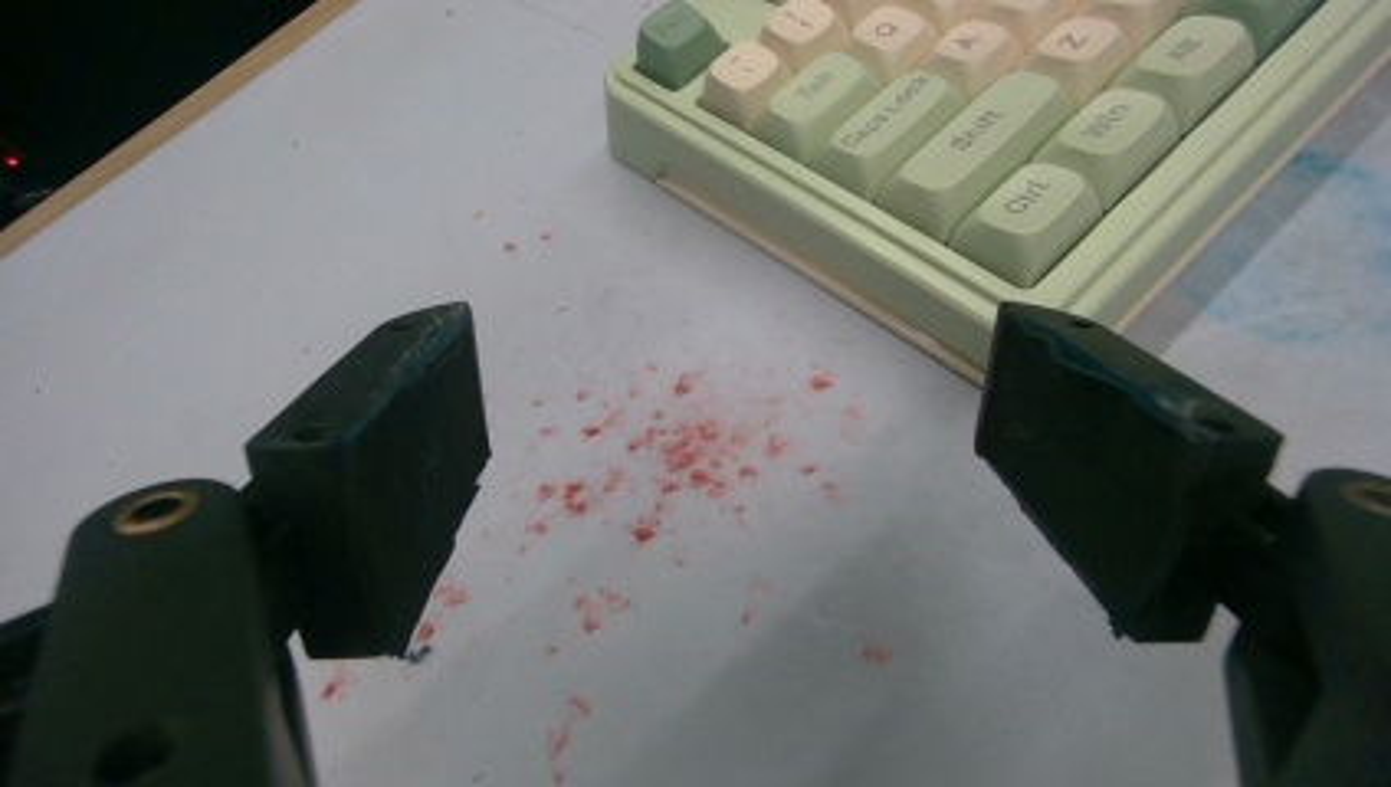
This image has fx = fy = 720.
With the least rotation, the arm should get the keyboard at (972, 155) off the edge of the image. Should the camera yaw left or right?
Left.
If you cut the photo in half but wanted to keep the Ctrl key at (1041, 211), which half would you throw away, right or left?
Left.
